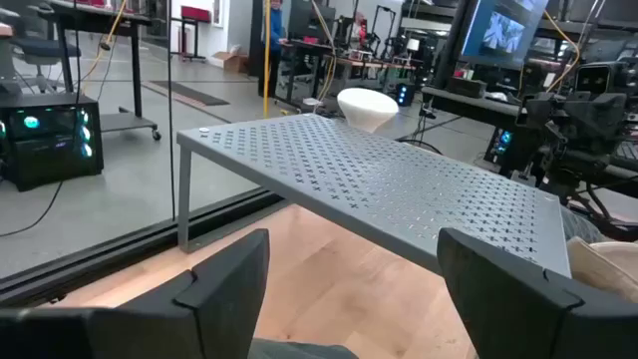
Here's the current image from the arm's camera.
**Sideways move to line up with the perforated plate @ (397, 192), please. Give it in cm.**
Right by 5.2 cm.

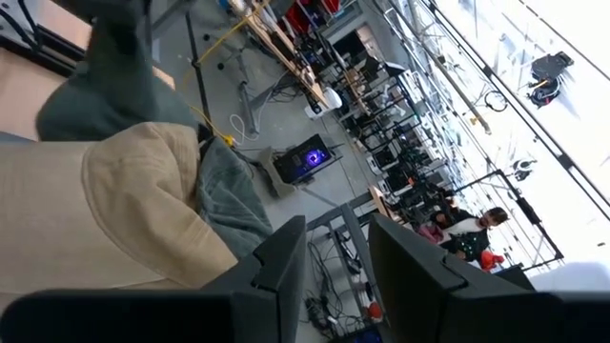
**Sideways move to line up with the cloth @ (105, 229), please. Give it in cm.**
Left by 15.6 cm.

